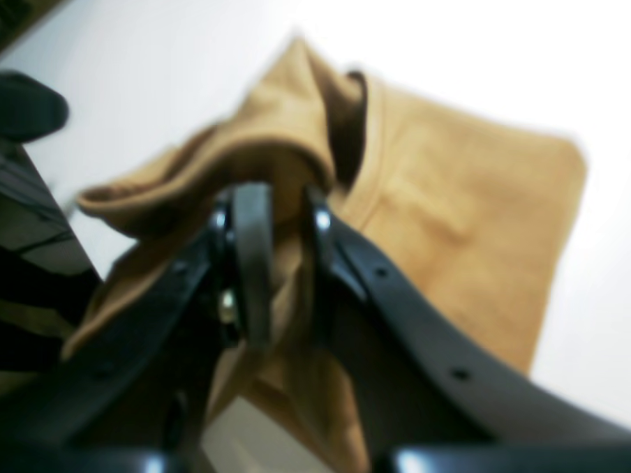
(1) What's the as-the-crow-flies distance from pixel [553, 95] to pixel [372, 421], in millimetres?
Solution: 222 millimetres
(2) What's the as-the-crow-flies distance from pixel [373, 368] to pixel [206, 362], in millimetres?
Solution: 38 millimetres
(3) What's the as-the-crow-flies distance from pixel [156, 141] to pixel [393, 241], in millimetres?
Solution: 233 millimetres
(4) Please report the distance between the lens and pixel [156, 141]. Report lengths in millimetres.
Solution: 291 millimetres
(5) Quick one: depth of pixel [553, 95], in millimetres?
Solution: 225 millimetres
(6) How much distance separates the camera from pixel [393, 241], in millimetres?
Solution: 129 millimetres
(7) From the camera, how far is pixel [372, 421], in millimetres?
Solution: 81 millimetres
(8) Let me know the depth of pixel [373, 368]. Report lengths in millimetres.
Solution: 76 millimetres
